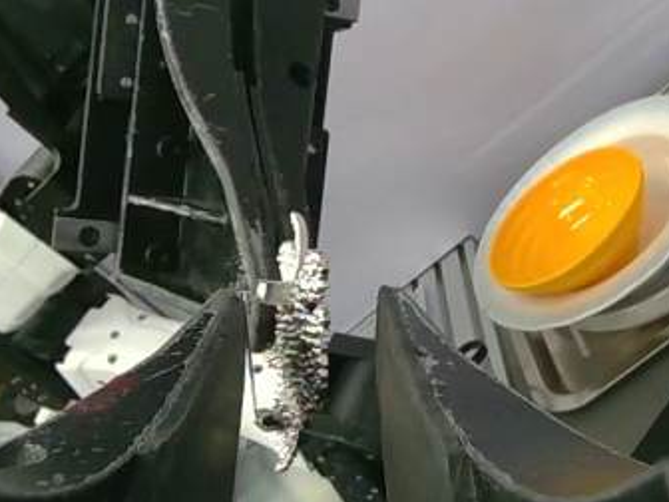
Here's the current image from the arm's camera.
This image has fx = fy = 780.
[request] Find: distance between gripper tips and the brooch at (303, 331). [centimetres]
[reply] It measures 1.2 cm.
